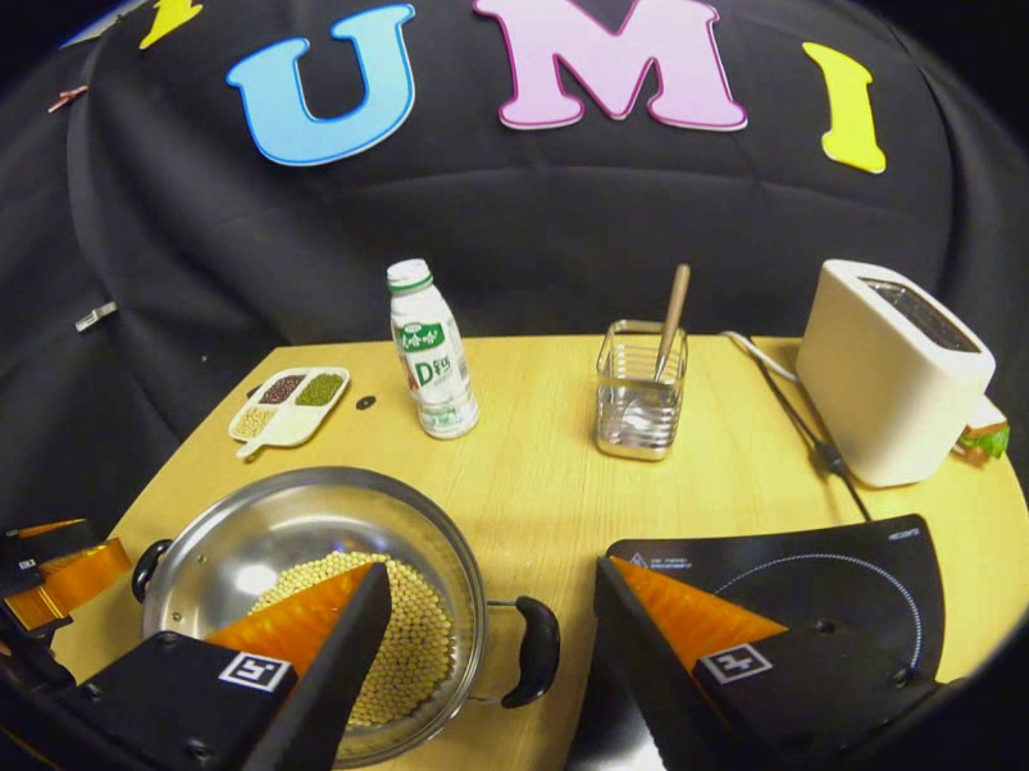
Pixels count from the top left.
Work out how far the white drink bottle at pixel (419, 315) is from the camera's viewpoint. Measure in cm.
35.3 centimeters from the camera.
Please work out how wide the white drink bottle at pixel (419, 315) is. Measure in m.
Just about 0.060 meters.
